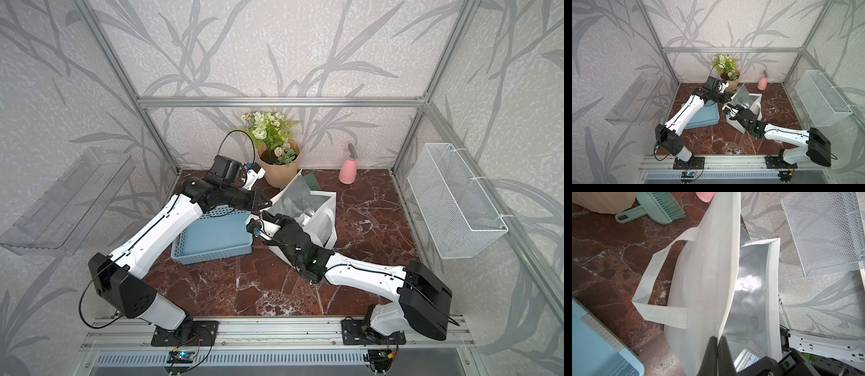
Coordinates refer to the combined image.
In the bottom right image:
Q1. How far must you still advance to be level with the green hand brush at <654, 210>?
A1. around 32.7 cm

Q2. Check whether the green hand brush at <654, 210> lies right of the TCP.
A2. no

